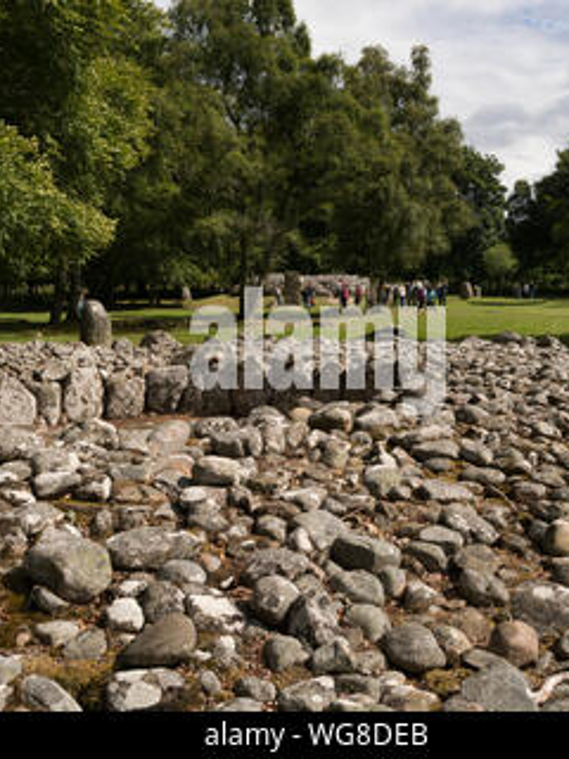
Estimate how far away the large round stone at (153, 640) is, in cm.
300.0
